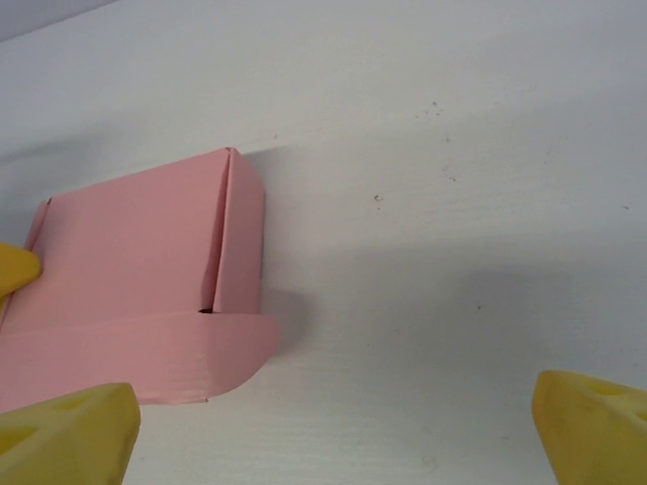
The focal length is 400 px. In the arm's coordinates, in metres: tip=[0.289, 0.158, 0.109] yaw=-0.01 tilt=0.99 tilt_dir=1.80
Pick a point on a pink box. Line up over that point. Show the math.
Pink box: at (145, 298)
Where the gripper would land: (402, 419)
Error right in the picture: about -0.106 m
Error up in the picture: about 0.051 m
Picture right, in the arm's axes = (cos(yaw), sin(yaw)) = (cos(-0.01), sin(-0.01)) = (1.000, -0.010)
Picture up, in the arm's axes = (-sin(yaw), cos(yaw)) = (0.010, 1.000)
Move = error right * picture right + error up * picture up = -0.106 * (1.000, -0.010) + 0.051 * (0.010, 1.000) = (-0.105, 0.052) m
Goal = tip + move = (0.289, 0.158) + (-0.105, 0.052) = (0.184, 0.210) m
Length of the move = sqrt((-0.105)^2 + 0.052^2) = 0.117 m
Already lined up (within 0.02 m)? 0.117 >= 0.02, so no
